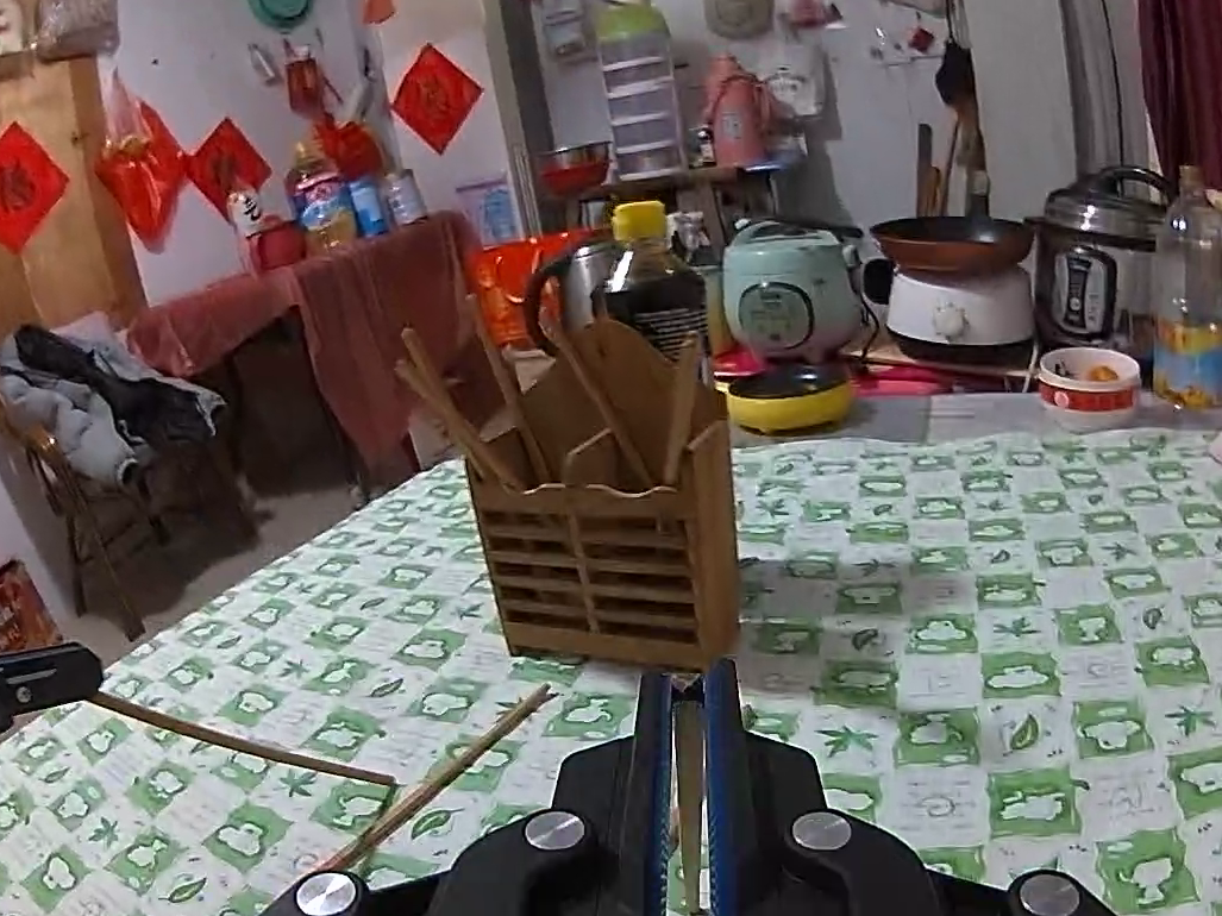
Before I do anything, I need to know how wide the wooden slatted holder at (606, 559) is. ~15.4 cm
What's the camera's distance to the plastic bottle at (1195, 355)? ~65.4 cm
